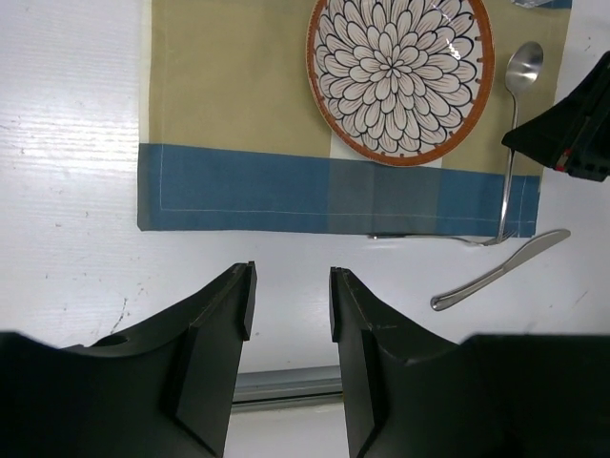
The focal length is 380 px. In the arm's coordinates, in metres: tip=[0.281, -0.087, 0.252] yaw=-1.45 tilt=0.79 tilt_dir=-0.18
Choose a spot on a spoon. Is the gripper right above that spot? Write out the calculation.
Spoon: at (524, 67)
Going straight down, the gripper lands at: (231, 218)
Offset right in the image ≈ 0.331 m
Offset up in the image ≈ 0.170 m
Image right, in the arm's axes = (cos(yaw), sin(yaw)) = (cos(-1.45), sin(-1.45)) = (0.121, -0.993)
Image up, in the arm's axes = (-sin(yaw), cos(yaw)) = (0.993, 0.121)
Move = offset right · image right + offset up · image up = 0.331 · (0.121, -0.993) + 0.170 · (0.993, 0.121) = (0.209, -0.308) m
Target = tip + move = (0.281, -0.087) + (0.209, -0.308) = (0.490, -0.395) m
Distance to move = √(0.209² + (-0.308)²) = 0.372 m
Lined up (within 0.02 m)? 0.372 ≥ 0.02, so no
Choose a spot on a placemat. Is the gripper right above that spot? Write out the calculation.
Placemat: at (240, 153)
Going straight down, the gripper lands at: (231, 218)
Offset right in the image ≈ 0.010 m
Offset up in the image ≈ 0.064 m
Image right, in the arm's axes = (cos(yaw), sin(yaw)) = (cos(-1.45), sin(-1.45)) = (0.121, -0.993)
Image up, in the arm's axes = (-sin(yaw), cos(yaw)) = (0.993, 0.121)
Move = offset right · image right + offset up · image up = 0.010 · (0.121, -0.993) + 0.064 · (0.993, 0.121) = (0.065, -0.002) m
Target = tip + move = (0.281, -0.087) + (0.065, -0.002) = (0.346, -0.089) m
Distance to move = √(0.065² + (-0.002)²) = 0.065 m
Lined up (within 0.02 m)? 0.065 ≥ 0.02, so no
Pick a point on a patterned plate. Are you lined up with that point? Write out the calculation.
Patterned plate: at (401, 69)
Going straight down, the gripper lands at: (231, 218)
Offset right in the image ≈ 0.178 m
Offset up in the image ≈ 0.157 m
Image right, in the arm's axes = (cos(yaw), sin(yaw)) = (cos(-1.45), sin(-1.45)) = (0.121, -0.993)
Image up, in the arm's axes = (-sin(yaw), cos(yaw)) = (0.993, 0.121)
Move = offset right · image right + offset up · image up = 0.178 · (0.121, -0.993) + 0.157 · (0.993, 0.121) = (0.177, -0.158) m
Target = tip + move = (0.281, -0.087) + (0.177, -0.158) = (0.458, -0.245) m
Distance to move = √(0.177² + (-0.158)²) = 0.237 m
Lined up (within 0.02 m)? 0.237 ≥ 0.02, so no
